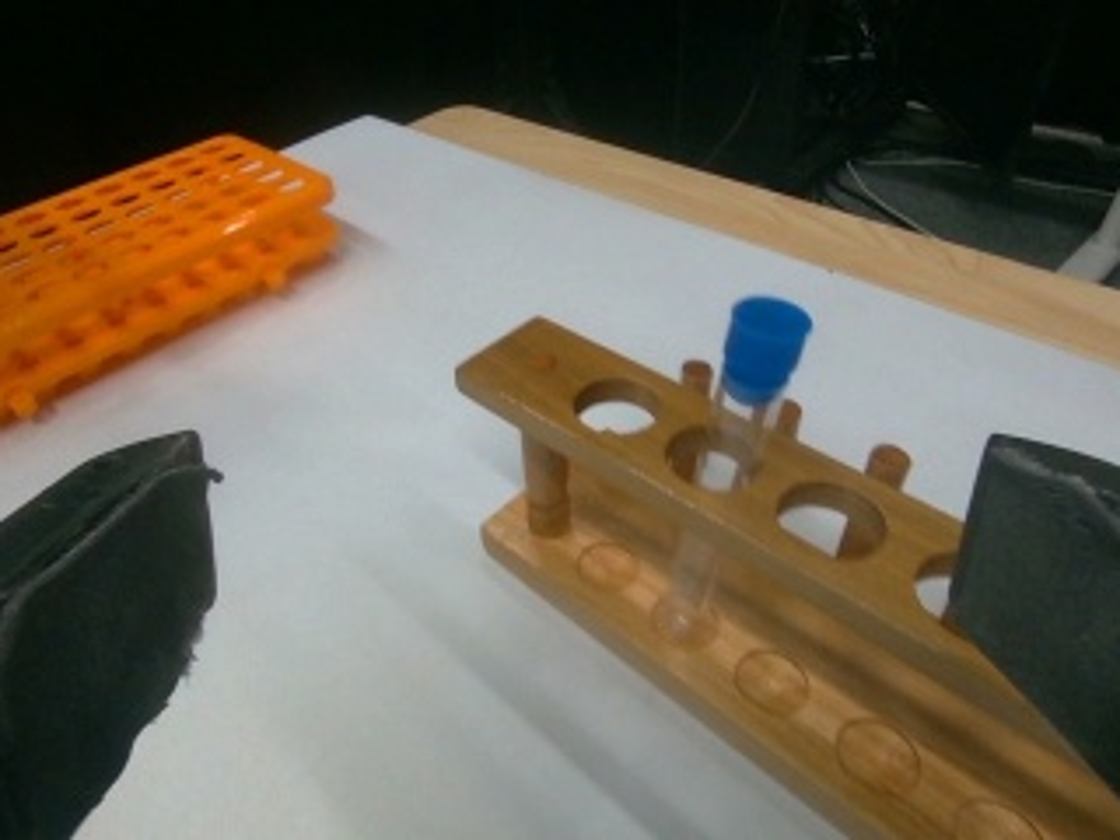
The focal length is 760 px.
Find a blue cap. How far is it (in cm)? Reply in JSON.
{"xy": [768, 323], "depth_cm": 15.3}
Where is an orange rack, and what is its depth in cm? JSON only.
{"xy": [26, 302], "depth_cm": 34.5}
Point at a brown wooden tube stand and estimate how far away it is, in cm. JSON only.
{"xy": [831, 677], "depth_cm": 21.1}
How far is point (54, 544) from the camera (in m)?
0.064
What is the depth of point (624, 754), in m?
0.215
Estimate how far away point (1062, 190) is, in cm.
166.6
